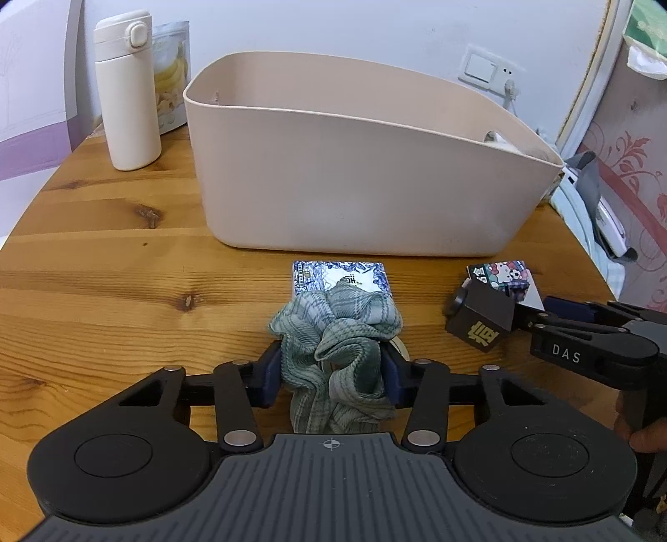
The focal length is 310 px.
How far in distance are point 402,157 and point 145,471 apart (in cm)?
17.7

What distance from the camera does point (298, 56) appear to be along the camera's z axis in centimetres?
27.2

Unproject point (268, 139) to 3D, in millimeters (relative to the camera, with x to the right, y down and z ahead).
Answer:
(-33, -70, 151)

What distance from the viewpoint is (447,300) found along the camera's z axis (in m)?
0.235

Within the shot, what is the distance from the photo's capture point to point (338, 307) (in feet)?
0.473

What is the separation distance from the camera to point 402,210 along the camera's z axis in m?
0.203

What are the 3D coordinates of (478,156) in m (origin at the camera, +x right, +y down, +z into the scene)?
(0.089, -0.071, 0.165)

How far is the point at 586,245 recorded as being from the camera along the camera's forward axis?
1.295 ft

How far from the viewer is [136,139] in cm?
26.4

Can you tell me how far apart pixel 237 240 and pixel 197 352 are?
0.086 m

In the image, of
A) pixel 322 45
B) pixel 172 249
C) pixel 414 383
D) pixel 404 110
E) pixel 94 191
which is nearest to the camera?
pixel 414 383

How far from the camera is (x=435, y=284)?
24.5cm

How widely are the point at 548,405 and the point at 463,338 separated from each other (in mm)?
153

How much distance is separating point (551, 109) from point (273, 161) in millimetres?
842

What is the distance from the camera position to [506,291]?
21.3 centimetres

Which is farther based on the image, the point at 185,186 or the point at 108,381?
the point at 185,186

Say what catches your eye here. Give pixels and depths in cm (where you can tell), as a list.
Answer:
- green plaid scrunchie [338,334]: 13.1 cm
- snack bag [171,96]: 32.5 cm
- blue-and-white patterned box [334,277]
- beige bin [354,188]: 18.3 cm
- cream flask [127,92]: 21.9 cm

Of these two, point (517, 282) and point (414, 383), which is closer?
point (414, 383)
